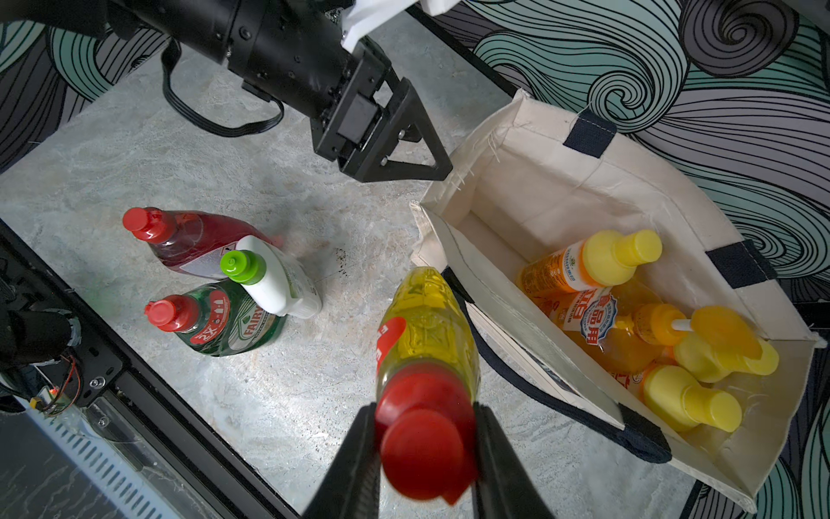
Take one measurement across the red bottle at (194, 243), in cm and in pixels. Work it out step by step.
Real size: about 7.1 cm
Edge pixels: (189, 273), (200, 211)
Apparent size = sqrt((200 - 189)^2 + (273 - 211)^2) = 63 px
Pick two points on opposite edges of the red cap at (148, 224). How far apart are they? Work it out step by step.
Real size: about 3.1 cm
Edge pixels: (143, 240), (154, 207)
Apparent size = sqrt((154 - 143)^2 + (240 - 207)^2) = 35 px
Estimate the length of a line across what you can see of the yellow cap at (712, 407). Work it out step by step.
Real size: about 2.7 cm
Edge pixels: (707, 424), (718, 390)
Apparent size = sqrt((718 - 707)^2 + (424 - 390)^2) = 36 px
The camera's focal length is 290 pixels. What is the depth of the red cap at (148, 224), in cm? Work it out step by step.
Distance from the camera = focal length * real size / apparent size = 290 * 3.1 / 35 = 25.7 cm
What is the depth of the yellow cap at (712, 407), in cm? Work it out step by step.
Distance from the camera = focal length * real size / apparent size = 290 * 2.7 / 36 = 21.8 cm
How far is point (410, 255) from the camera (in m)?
0.480
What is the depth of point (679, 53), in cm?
39.5
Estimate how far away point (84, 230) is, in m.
0.449
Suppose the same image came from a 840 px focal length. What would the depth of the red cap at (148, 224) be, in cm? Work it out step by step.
Distance from the camera = focal length * real size / apparent size = 840 * 3.1 / 35 = 74.4 cm
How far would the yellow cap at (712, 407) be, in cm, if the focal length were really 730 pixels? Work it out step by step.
Distance from the camera = focal length * real size / apparent size = 730 * 2.7 / 36 = 54.8 cm
